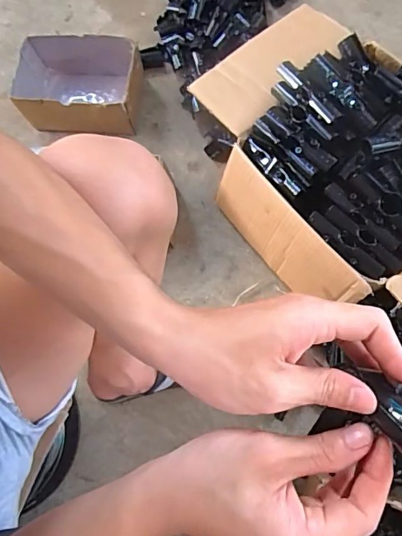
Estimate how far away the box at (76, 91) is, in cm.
82.3
